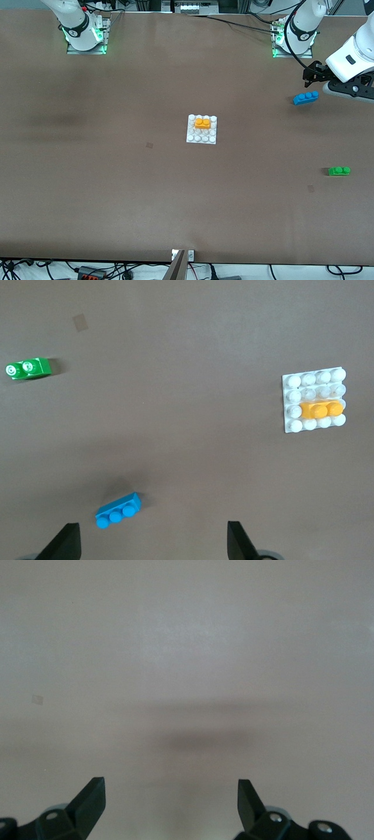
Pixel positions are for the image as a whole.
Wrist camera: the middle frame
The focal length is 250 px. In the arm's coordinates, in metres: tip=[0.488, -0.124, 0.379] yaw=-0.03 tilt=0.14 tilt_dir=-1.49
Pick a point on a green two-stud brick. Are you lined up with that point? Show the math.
Green two-stud brick: at (27, 370)
Where the gripper would land: (162, 421)
Error right in the picture ≈ -0.250 m
Error up in the picture ≈ 0.112 m
Picture right, in the arm's axes = (cos(yaw), sin(yaw)) = (cos(-0.03), sin(-0.03)) = (1.000, -0.030)
Picture up, in the arm's axes = (-sin(yaw), cos(yaw)) = (0.030, 1.000)
Move = error right · picture right + error up · picture up = -0.250 · (1.000, -0.030) + 0.112 · (0.030, 1.000) = (-0.247, 0.119) m
New position = tip + move = (0.488, -0.124) + (-0.247, 0.119) = (0.241, -0.005) m
Distance to move = √((-0.247)² + 0.119²) = 0.274 m
Lined up (within 0.02 m)? 0.274 ≥ 0.02, so no
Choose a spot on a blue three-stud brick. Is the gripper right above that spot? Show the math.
Blue three-stud brick: at (117, 511)
Where the gripper would land: (162, 421)
Error right in the picture ≈ -0.101 m
Error up in the picture ≈ -0.186 m
Picture right, in the arm's axes = (cos(yaw), sin(yaw)) = (cos(-0.03), sin(-0.03)) = (1.000, -0.030)
Picture up, in the arm's axes = (-sin(yaw), cos(yaw)) = (0.030, 1.000)
Move = error right · picture right + error up · picture up = -0.101 · (1.000, -0.030) + (-0.186) · (0.030, 1.000) = (-0.107, -0.183) m
New position = tip + move = (0.488, -0.124) + (-0.107, -0.183) = (0.381, -0.307) m
Distance to move = √((-0.107)² + (-0.183)²) = 0.212 m
Lined up (within 0.02 m)? 0.212 ≥ 0.02, so no
